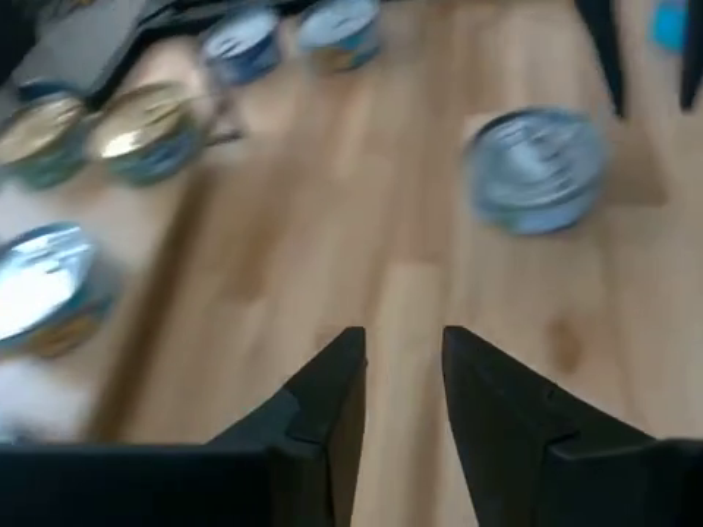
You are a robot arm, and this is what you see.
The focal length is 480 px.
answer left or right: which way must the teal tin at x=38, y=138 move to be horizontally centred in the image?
Right.
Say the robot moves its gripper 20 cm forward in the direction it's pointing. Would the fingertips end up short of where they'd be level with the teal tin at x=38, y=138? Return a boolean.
True
